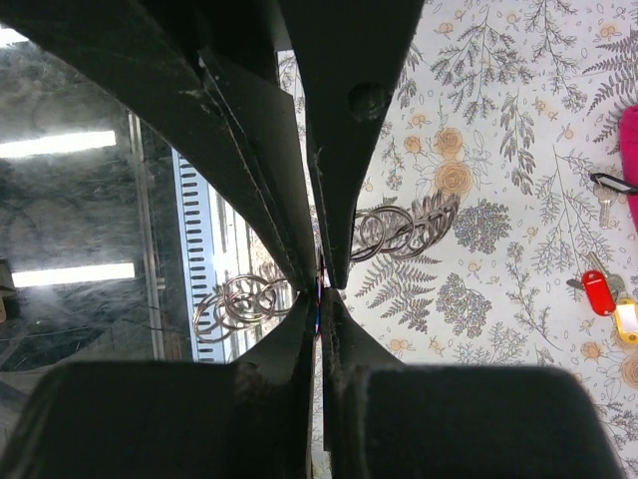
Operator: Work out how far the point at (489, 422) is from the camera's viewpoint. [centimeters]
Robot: 3.1 centimeters
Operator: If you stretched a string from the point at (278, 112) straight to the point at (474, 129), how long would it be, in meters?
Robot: 0.360 meters
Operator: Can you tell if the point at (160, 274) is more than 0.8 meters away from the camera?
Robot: no
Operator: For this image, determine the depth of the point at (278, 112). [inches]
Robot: 4.4 inches
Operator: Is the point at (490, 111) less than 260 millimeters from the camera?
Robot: no
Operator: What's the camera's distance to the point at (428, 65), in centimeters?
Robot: 41.6 centimeters
